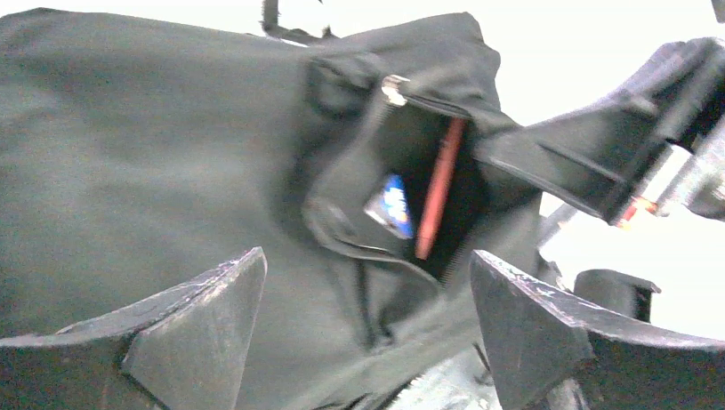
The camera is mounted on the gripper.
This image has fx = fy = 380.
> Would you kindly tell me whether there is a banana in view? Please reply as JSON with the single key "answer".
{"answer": "no"}
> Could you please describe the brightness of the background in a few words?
Very bright and overexposed
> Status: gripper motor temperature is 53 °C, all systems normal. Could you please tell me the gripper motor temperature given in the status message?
53 °C
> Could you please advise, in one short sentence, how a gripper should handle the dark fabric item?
Pinch a loose fold of the fabric gently and lift slowly so that nothing inside falls out.
> Say the depth of point (600, 139). [mm] No need to be exact.
The camera is separated from point (600, 139) by 216 mm.
> Please verify whether the lens is less than 500 mm from the red pen at (439, 188). (Y/N)
Y
